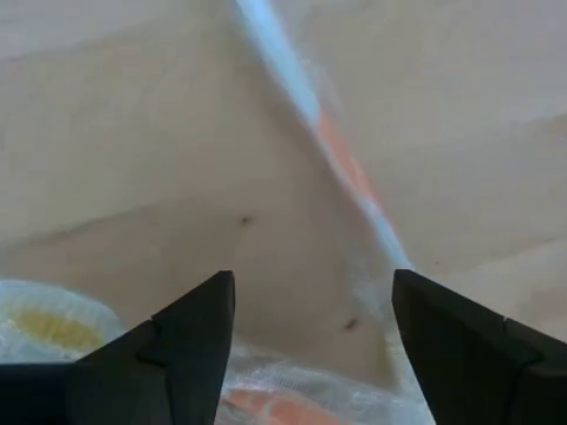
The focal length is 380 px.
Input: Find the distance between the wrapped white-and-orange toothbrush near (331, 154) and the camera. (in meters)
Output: about 0.125 m
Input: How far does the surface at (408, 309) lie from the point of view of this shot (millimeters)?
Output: about 96 mm
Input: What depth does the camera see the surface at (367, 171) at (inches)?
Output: about 5.0 in
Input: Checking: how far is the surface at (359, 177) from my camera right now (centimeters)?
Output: about 12.7 cm
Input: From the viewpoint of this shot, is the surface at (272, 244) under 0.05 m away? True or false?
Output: false
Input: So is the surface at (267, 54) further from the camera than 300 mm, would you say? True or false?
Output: false
